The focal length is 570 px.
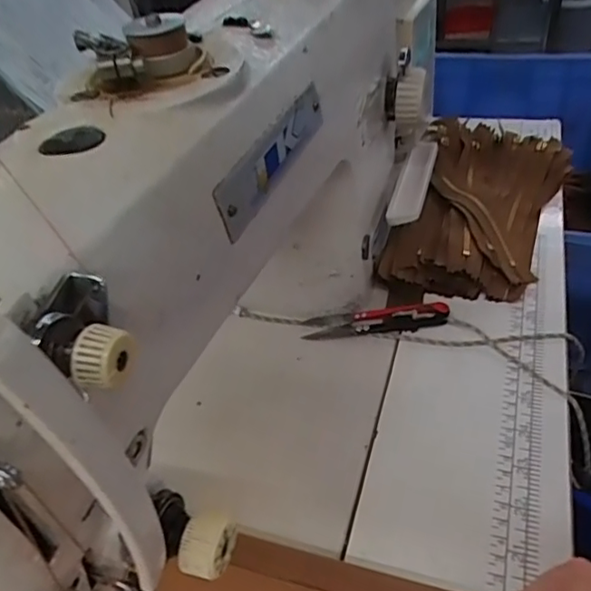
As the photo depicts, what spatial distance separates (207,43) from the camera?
0.257 metres

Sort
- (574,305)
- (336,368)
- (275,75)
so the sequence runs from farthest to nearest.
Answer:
(574,305)
(336,368)
(275,75)

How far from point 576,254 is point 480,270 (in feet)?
0.741

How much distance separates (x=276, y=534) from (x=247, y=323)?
170 mm

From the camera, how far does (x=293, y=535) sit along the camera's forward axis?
0.315 metres

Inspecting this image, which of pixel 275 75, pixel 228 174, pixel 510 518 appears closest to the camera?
pixel 228 174

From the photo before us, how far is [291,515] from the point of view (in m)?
0.323

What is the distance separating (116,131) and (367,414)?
245 millimetres

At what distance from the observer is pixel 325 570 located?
0.296 metres

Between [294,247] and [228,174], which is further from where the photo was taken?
[294,247]

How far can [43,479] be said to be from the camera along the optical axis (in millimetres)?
148

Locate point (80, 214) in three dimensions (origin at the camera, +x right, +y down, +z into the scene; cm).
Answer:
(-6.2, -2.3, 16.5)

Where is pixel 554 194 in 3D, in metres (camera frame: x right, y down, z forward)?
(0.234, -0.091, 0.520)

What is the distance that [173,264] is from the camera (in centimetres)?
19.1

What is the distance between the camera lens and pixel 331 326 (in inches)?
16.92

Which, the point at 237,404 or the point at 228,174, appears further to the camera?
the point at 237,404

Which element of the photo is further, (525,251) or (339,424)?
(525,251)

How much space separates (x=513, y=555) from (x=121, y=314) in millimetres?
242

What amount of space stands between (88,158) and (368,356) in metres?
0.267

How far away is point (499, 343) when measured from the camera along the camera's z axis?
39.8 centimetres

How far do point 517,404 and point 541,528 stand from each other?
0.081 m

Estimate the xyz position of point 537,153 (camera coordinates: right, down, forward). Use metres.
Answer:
(0.222, -0.130, 0.528)

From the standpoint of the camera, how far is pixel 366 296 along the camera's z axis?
1.426 ft
